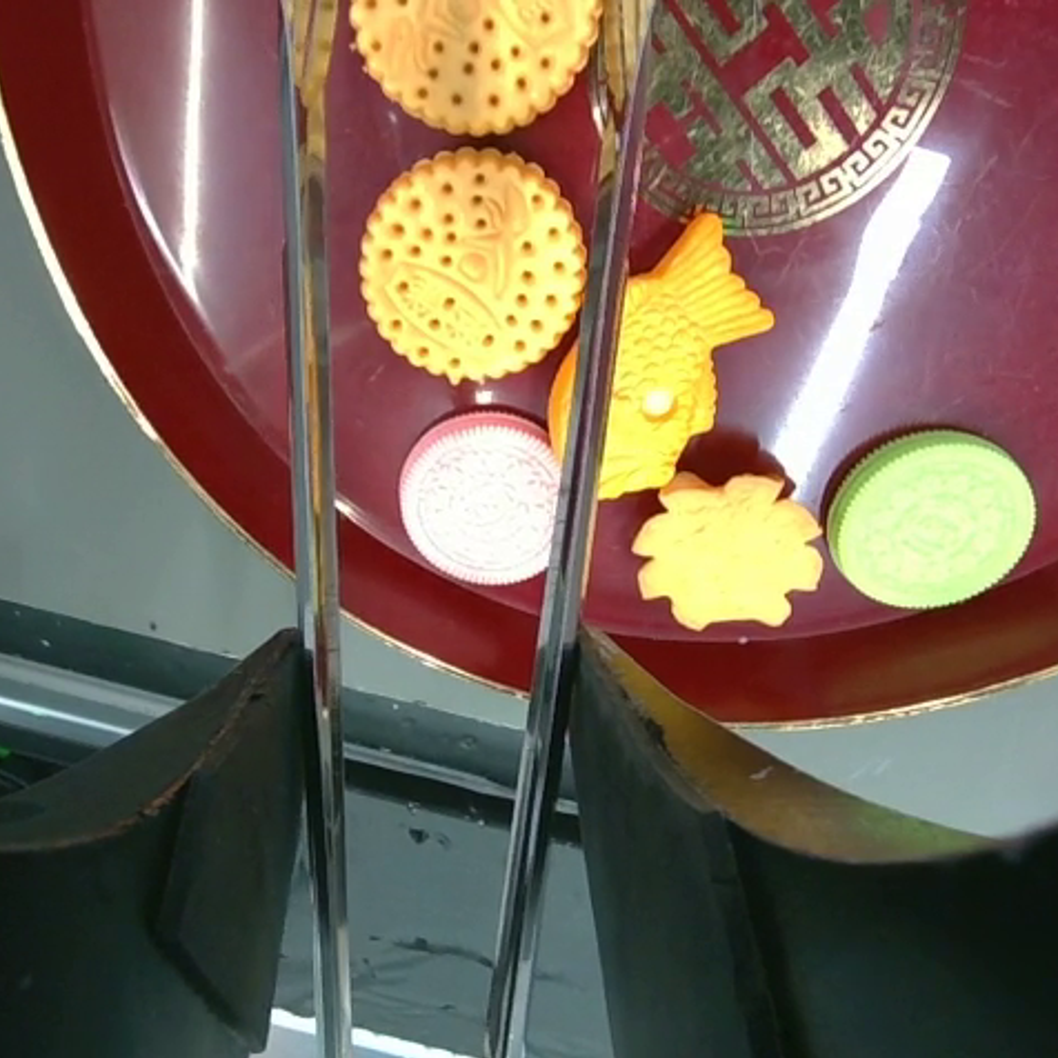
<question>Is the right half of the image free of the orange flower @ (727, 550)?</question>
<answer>No.</answer>
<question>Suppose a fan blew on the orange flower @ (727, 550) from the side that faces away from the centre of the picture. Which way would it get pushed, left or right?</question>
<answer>Left.</answer>
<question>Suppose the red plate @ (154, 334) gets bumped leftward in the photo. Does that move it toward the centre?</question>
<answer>No.</answer>
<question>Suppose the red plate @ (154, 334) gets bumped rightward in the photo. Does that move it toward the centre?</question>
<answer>Yes.</answer>
